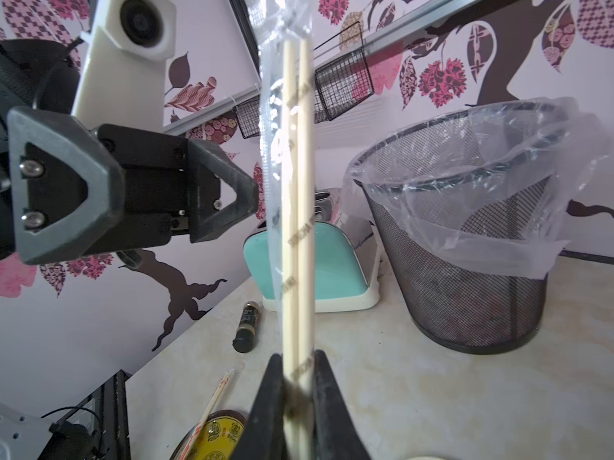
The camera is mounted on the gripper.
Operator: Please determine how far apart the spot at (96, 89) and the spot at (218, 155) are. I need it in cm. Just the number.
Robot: 7.2
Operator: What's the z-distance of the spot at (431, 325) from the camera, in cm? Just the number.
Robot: 39.7
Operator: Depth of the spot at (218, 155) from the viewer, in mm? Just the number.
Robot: 156
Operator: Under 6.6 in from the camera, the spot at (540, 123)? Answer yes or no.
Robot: no
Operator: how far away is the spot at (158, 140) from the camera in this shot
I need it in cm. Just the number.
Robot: 15.8
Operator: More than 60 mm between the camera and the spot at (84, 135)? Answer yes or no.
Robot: yes
